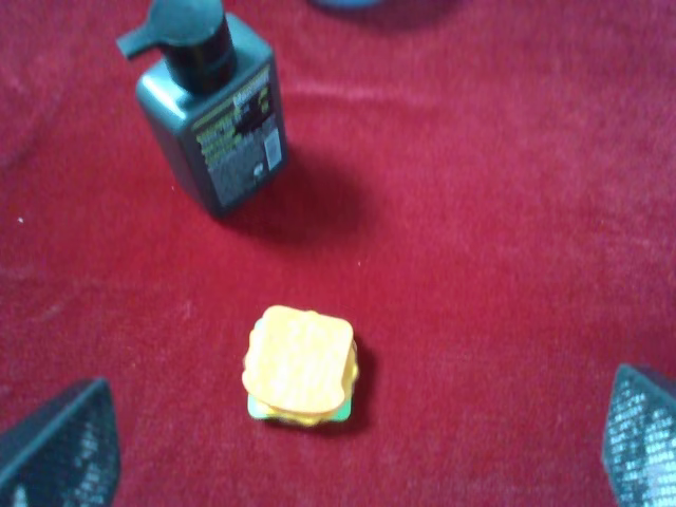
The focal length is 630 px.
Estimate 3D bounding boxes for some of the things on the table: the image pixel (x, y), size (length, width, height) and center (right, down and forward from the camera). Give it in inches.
yellow toy sandwich: [301, 367]; [2.2, 2.2, 1.2]; [-0.7, 2.4, 13.1] in

